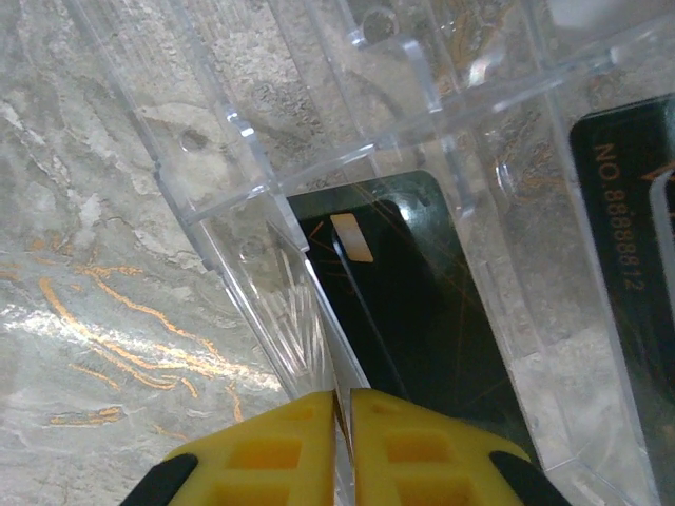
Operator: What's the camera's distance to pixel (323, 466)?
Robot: Approximately 6.4 cm.
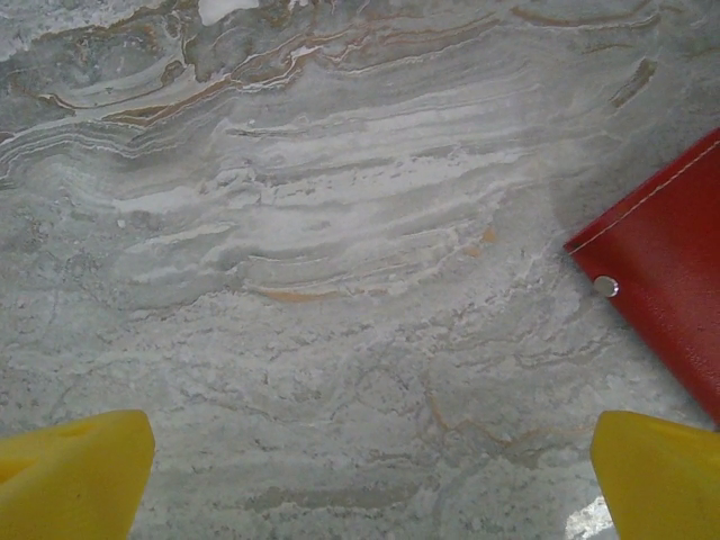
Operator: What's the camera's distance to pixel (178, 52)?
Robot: Approximately 15.5 cm.
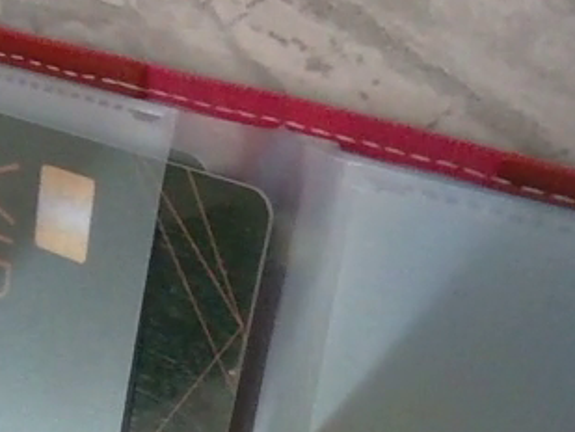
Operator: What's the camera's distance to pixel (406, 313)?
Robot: Approximately 8.2 cm.
